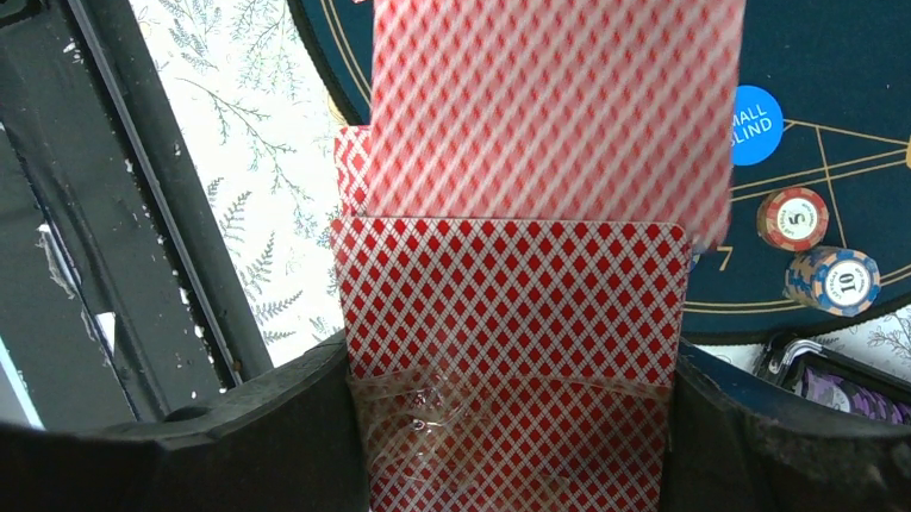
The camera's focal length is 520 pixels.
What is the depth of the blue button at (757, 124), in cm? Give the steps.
True size ≈ 4.7 cm
Endpoints: (757, 87), (757, 162)
Size in the image = 162 - 87 = 75 px
Depth = focal length × true size / size in the image = 520 × 4.7 / 75 = 32.6 cm
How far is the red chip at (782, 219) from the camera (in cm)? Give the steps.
True size ≈ 4.4 cm
Endpoints: (757, 219), (828, 219)
Size in the image = 828 - 757 = 71 px
Depth = focal length × true size / size in the image = 520 × 4.4 / 71 = 32.2 cm
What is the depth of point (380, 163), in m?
0.09
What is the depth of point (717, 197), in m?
0.09
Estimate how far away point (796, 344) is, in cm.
31.3
